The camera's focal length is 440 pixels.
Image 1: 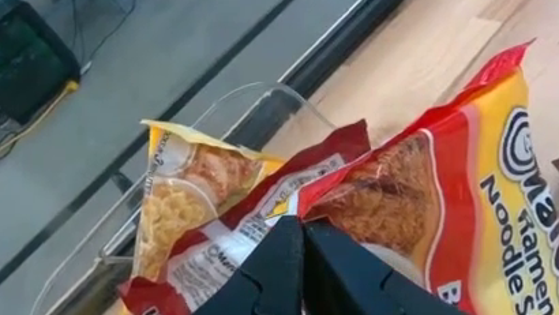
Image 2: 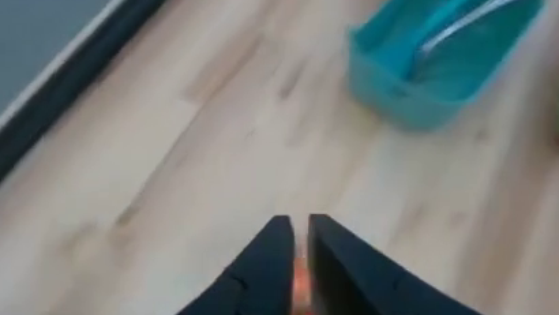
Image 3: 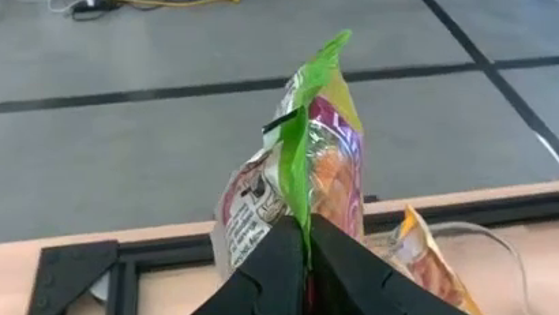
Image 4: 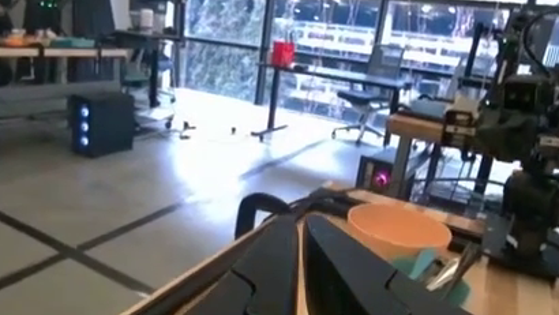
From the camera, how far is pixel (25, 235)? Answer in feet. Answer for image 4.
Approximately 7.7 ft

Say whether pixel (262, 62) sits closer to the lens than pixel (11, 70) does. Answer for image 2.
Yes

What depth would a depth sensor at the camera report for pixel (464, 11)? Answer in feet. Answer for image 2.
Approximately 1.2 ft

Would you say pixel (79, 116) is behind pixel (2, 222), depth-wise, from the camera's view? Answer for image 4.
Yes

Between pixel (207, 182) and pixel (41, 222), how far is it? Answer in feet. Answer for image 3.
Approximately 1.9 ft

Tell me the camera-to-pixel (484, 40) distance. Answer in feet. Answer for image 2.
Approximately 1.2 ft

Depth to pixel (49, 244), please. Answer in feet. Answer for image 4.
Approximately 7.5 ft

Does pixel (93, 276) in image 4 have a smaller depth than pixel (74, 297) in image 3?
No

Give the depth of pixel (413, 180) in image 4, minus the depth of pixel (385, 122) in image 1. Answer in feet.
8.8 ft

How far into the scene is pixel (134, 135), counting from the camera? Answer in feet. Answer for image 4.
Approximately 13.4 ft

